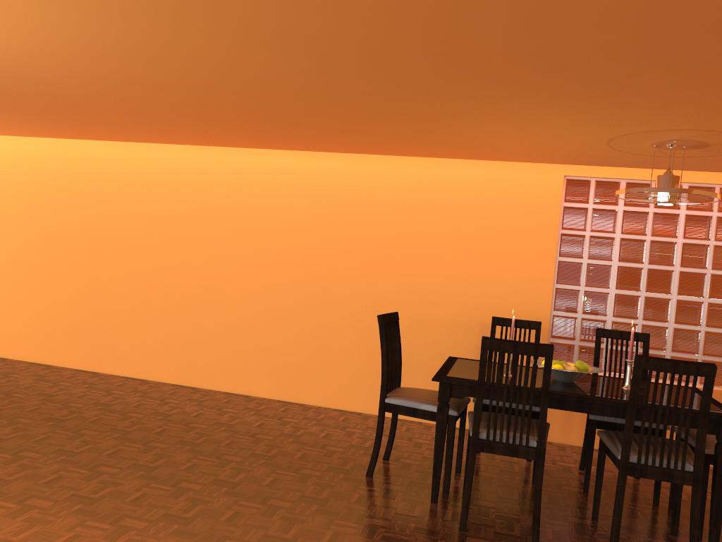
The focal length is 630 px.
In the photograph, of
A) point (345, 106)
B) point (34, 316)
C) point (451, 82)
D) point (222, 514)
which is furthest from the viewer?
point (34, 316)

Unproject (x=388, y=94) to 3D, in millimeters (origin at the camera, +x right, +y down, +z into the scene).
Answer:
(106, -689, 2437)

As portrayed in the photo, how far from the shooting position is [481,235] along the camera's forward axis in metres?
4.14

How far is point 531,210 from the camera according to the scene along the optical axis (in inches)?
160

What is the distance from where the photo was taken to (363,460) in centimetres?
332

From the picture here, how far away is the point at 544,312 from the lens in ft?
13.3

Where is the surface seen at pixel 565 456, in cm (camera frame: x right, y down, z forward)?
(122, 111, 374)

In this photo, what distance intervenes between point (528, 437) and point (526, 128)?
1343mm

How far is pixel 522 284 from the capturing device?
4081 millimetres

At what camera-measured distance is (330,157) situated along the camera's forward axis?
4.39 m

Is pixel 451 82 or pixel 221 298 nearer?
pixel 451 82

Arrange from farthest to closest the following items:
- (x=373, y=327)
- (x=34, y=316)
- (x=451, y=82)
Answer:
(x=34, y=316), (x=373, y=327), (x=451, y=82)

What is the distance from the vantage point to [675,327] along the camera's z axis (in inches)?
152

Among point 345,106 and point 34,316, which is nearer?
point 345,106

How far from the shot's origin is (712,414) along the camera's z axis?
251 centimetres

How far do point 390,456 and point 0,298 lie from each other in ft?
11.7

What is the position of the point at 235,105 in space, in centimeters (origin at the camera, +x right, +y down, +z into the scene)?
(-58, -76, 288)

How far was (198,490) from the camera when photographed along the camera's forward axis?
272 centimetres

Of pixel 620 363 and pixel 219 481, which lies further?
pixel 620 363

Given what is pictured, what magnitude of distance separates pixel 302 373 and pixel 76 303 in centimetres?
192

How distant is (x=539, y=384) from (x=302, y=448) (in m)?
1.36

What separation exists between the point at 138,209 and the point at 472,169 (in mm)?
2510

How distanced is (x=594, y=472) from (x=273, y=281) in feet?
7.92
